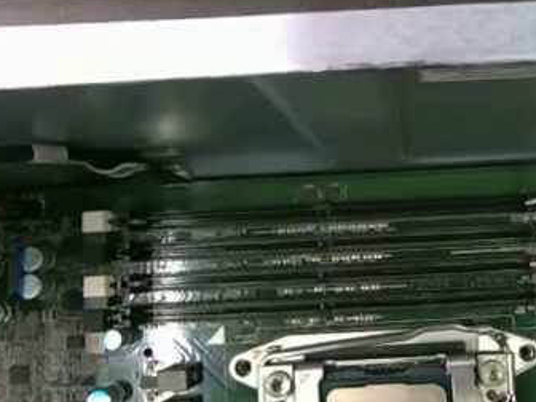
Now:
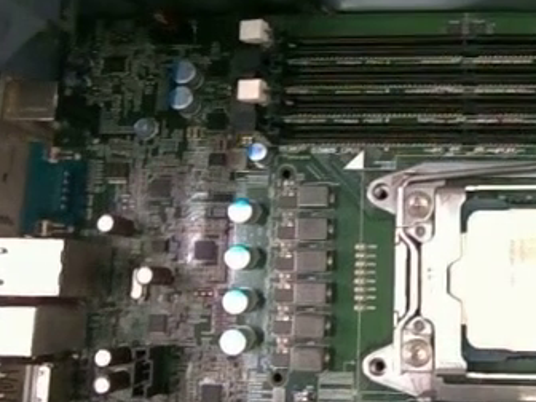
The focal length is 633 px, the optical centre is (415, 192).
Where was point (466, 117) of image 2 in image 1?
[324, 285]
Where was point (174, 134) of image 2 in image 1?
[29, 317]
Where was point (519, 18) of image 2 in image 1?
[373, 179]
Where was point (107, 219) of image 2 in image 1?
out of view
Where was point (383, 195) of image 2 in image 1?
[246, 370]
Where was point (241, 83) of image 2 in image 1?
[86, 280]
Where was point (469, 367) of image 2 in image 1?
out of view
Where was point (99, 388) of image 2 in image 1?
out of view
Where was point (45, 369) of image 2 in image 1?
out of view
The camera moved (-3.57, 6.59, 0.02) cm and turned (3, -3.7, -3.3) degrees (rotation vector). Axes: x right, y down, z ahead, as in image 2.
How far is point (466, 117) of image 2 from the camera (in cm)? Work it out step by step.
In image 1: (324, 285)
Lens distortion: small
With the camera's turn undone = (324, 285) rotated by (-3, 3.7, 3.3) degrees = (359, 314)
Disparity in y = 314 - 117 = 197 px
Pixels from centre = 314 - 192 = 122 px
Depth = (focal length * move down - pixels from centre * move ahead) / disparity = (633 * 6.59 - 122 * 0.02) / 197 = (4171.47 - 2.44) / 197 = 4169.03 / 197 = 21.2 cm
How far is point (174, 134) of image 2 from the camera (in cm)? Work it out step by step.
In image 1: (29, 317)
Lens distortion: small
With the camera's turn undone = (29, 317) rotated by (-3, 3.7, 3.3) degrees = (72, 326)
Disparity in y = 326 - 134 = 192 px
Pixels from centre = 326 - 192 = 134 px
Depth = (focal length * move down - pixels from centre * move ahead) / disparity = (633 * 6.59 - 134 * 0.02) / 192 = (4171.47 - 2.68) / 192 = 4168.79 / 192 = 21.7 cm
